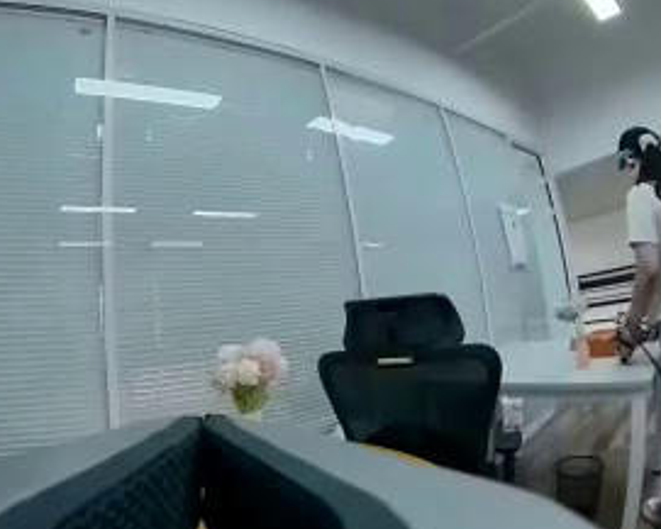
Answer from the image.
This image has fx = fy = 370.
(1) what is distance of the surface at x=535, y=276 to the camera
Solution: 322.8cm
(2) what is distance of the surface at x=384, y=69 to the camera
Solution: 227.8cm
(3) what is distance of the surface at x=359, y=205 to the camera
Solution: 182.9cm
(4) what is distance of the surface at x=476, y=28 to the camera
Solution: 342.5cm
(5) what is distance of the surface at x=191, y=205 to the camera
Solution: 124.6cm
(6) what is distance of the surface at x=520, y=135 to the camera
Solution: 366.0cm
